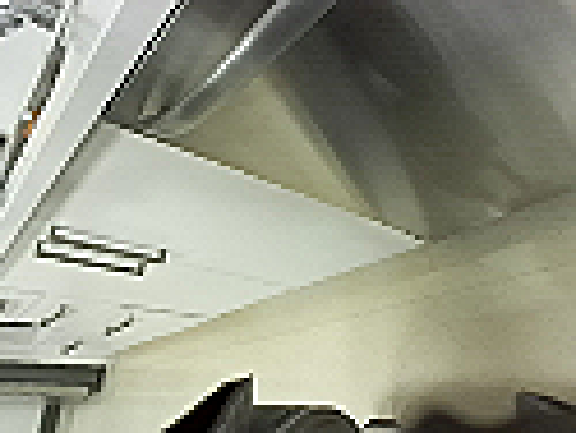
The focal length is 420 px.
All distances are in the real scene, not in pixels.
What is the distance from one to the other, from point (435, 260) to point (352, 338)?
1.097 feet

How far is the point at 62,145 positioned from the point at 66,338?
1673 millimetres

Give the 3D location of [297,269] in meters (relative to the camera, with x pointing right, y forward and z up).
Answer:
(0.026, 1.105, -0.141)

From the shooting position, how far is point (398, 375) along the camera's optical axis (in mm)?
1012

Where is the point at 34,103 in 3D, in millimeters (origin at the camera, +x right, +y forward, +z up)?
(-723, 1246, 325)

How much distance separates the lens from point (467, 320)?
909 mm

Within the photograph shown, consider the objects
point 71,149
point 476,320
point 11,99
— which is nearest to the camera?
point 71,149

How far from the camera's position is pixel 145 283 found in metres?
1.207

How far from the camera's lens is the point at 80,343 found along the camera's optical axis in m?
2.074

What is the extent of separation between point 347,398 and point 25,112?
1.224 m

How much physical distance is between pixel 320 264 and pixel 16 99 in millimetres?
1140

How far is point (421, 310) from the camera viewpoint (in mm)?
1008

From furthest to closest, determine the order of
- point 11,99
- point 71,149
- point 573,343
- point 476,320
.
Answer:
point 11,99
point 476,320
point 573,343
point 71,149

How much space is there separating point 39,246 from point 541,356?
41.69 inches

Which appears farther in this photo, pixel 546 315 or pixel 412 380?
pixel 412 380

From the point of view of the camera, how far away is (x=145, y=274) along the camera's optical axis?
1125mm

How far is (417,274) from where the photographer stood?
1.047 metres

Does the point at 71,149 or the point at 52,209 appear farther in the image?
the point at 52,209

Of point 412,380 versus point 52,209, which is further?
point 412,380

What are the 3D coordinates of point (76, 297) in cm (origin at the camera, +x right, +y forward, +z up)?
(-64.8, 132.9, -24.9)

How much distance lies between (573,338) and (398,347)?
398mm

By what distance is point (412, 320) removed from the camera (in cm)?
102.3

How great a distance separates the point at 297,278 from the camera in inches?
46.60
